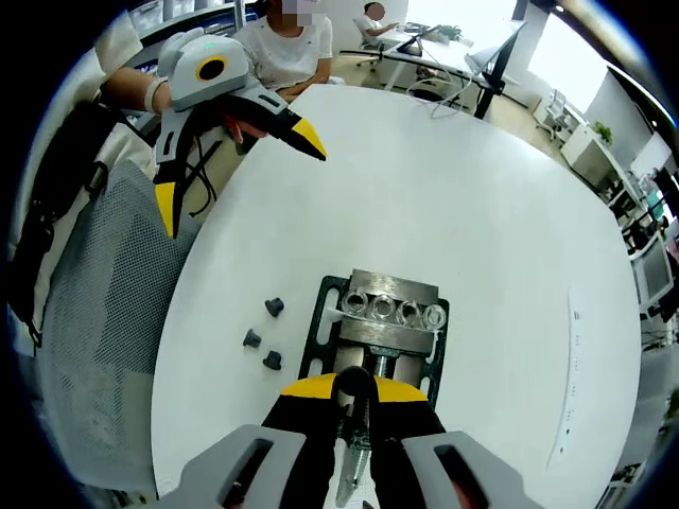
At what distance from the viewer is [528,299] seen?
0.232 m

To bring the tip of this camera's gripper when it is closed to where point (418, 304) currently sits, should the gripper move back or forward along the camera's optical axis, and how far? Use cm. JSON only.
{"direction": "forward", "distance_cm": 5.3}

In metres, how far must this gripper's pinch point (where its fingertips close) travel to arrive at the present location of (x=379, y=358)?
0.049

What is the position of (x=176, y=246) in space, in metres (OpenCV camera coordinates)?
(-0.238, -0.030, 0.240)

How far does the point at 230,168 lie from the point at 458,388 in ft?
5.432

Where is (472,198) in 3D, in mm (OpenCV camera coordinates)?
(184, -104, 291)

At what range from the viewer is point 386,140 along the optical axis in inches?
13.04

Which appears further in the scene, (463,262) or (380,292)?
(463,262)

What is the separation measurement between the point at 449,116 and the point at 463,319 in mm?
466

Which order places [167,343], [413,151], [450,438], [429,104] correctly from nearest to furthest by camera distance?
[450,438] < [167,343] < [413,151] < [429,104]

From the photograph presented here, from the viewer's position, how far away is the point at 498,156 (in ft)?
1.157

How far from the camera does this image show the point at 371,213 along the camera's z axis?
26.6 cm

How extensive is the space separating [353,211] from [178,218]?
19.4 cm

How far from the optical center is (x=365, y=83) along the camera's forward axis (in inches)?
80.05

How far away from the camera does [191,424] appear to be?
0.155 metres

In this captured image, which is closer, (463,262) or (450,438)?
(450,438)

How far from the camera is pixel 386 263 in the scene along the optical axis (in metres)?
0.241

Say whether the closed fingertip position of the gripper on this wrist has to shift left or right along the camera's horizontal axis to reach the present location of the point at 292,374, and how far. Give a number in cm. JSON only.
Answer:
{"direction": "left", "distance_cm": 5.9}

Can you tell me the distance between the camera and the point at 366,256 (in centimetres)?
24.3

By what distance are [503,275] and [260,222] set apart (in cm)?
31.5

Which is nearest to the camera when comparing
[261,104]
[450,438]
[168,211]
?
[450,438]

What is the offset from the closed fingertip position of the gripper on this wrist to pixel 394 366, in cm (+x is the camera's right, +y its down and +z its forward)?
(3.2, 1.8, 4.3)

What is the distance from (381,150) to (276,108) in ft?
0.629

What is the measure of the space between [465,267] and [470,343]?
0.089m

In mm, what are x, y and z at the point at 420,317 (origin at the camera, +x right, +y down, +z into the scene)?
(57, 40, 173)

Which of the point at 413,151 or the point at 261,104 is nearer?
the point at 261,104

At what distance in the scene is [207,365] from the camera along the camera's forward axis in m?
0.186
